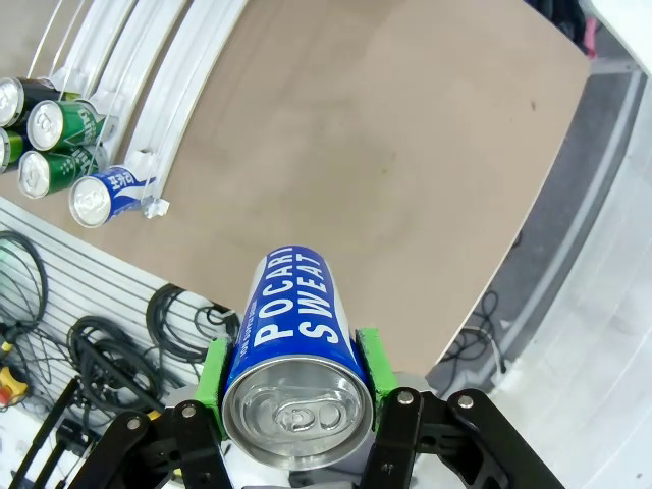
What's the range from the camera to the surface at [467, 288]?
A. 88.3 inches B. 21.1 inches C. 43.1 inches D. 10.3 inches
B. 21.1 inches
What's the range from the camera to the surface at [354, 73]?
A. 55.5 inches B. 30.4 inches C. 16.7 inches D. 9.2 inches
C. 16.7 inches
What's the range from the camera to the slatted panel at [113, 276]?
A. 46.8 inches B. 25.0 inches C. 87.8 inches D. 13.3 inches
B. 25.0 inches
